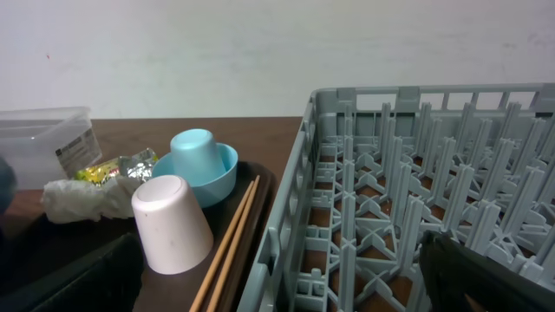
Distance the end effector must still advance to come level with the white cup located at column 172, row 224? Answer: 14.1 cm
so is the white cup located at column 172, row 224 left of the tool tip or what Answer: yes
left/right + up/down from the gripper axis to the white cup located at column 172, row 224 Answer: 9.8 cm left, 9.9 cm down
